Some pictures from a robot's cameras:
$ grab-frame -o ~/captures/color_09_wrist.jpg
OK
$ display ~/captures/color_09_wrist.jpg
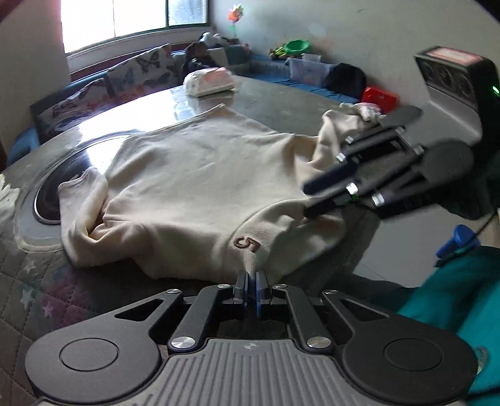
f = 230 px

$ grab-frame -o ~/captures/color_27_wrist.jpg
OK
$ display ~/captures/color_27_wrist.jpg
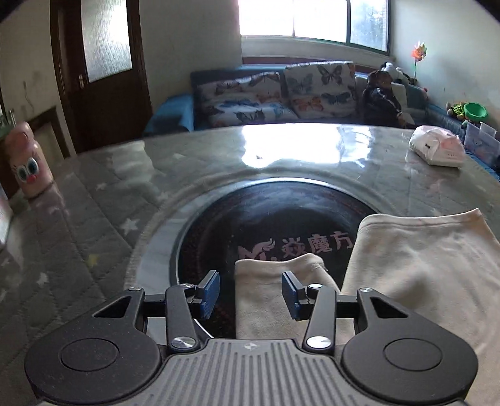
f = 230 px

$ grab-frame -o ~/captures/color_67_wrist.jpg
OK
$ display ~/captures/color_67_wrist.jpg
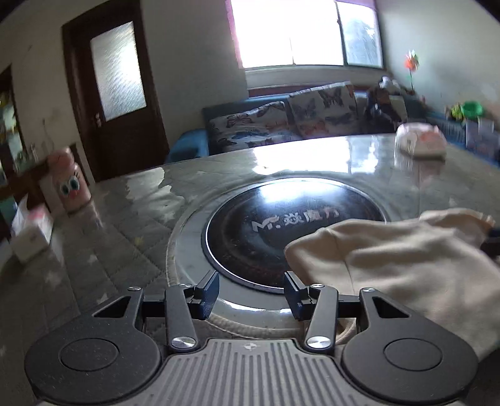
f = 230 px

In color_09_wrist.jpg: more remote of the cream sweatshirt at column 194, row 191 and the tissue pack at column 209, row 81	The tissue pack
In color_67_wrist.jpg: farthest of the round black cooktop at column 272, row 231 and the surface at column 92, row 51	The surface at column 92, row 51
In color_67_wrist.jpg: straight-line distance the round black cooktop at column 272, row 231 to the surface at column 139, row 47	86.4 inches
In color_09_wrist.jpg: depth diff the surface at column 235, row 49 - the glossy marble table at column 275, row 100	62.1 inches
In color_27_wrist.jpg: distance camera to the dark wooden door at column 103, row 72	60.2 inches
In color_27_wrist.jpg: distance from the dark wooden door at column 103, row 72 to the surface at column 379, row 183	95.2 inches
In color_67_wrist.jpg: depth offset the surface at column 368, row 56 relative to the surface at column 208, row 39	30.1 inches
